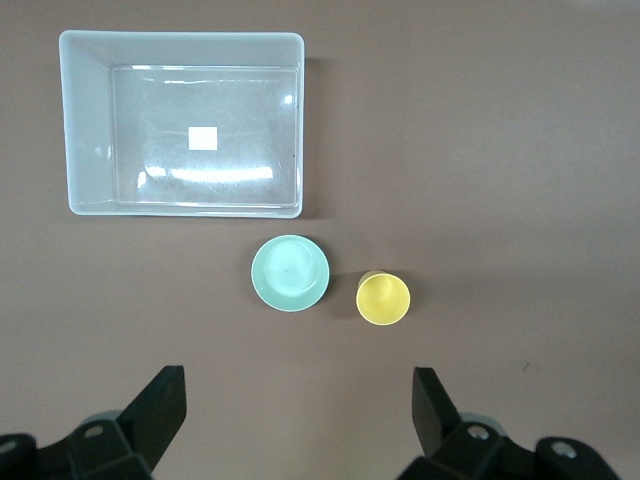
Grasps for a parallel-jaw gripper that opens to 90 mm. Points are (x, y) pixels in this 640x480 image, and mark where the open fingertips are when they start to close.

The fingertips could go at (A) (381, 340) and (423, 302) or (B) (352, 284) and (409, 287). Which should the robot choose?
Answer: B

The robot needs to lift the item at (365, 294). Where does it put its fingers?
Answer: [[353, 306], [403, 278]]

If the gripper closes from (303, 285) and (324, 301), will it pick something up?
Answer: Yes

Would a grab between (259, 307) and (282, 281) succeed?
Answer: Yes

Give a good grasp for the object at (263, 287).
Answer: [[310, 279], [331, 288]]

